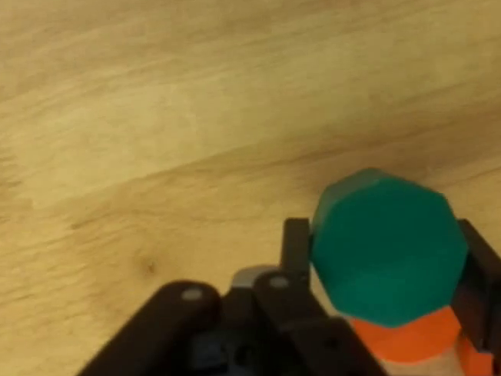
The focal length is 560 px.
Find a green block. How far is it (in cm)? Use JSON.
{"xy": [390, 247], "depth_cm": 14.9}
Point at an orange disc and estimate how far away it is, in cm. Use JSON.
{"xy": [408, 343], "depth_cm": 18.7}
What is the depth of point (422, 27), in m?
0.19
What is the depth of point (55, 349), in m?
0.21
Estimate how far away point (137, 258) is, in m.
0.20
